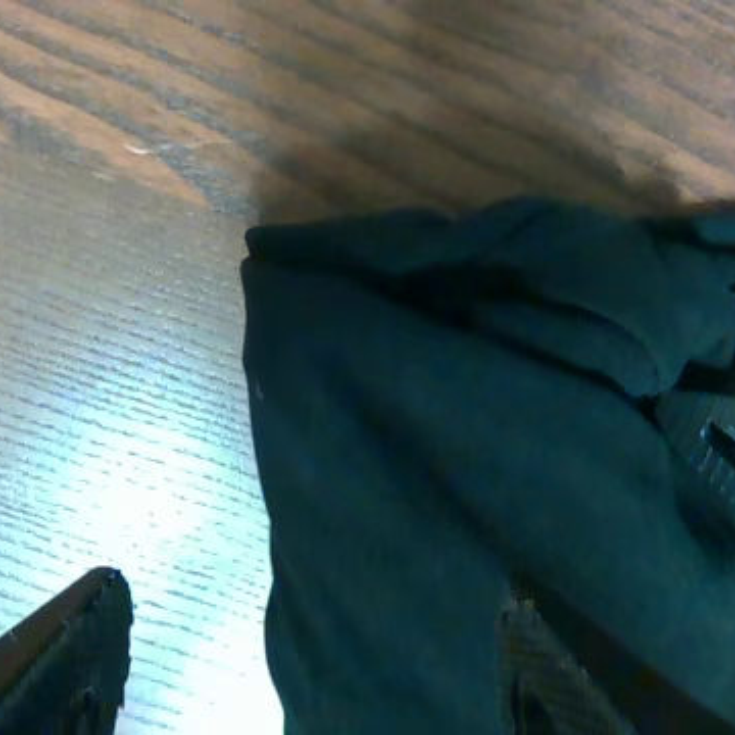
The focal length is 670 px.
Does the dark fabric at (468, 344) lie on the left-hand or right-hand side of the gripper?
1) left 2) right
2
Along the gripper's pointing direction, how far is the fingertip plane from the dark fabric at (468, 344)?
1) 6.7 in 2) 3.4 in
2
